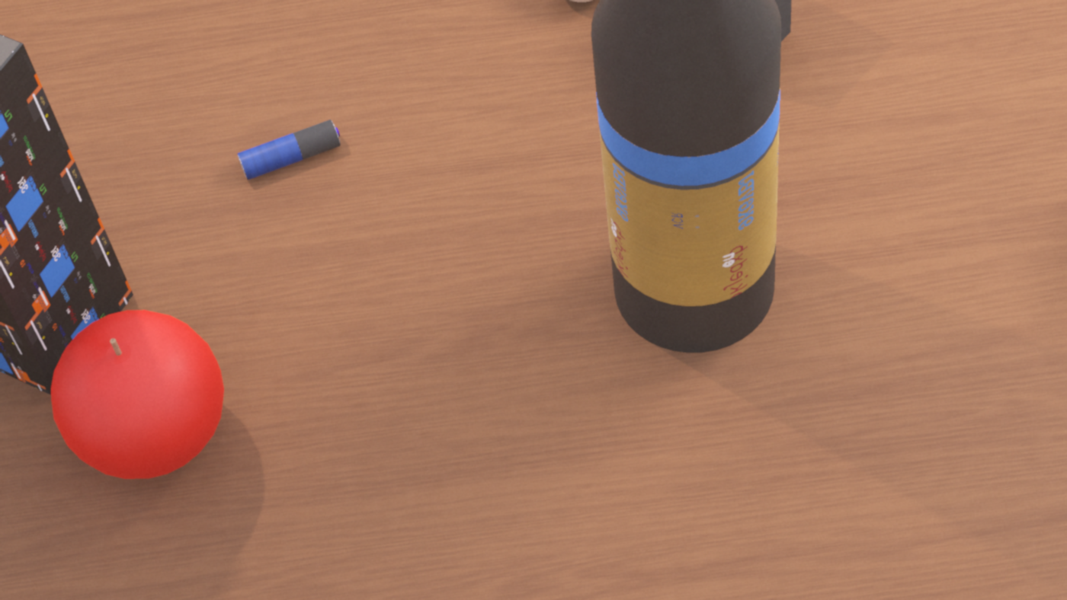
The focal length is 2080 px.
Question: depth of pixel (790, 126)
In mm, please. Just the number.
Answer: 1034

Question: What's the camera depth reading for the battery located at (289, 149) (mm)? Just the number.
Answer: 1036

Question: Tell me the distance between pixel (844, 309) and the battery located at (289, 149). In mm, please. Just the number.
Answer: 285

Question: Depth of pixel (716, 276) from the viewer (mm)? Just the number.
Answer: 915

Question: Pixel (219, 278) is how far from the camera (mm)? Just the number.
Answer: 1011

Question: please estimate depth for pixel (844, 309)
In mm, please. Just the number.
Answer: 972

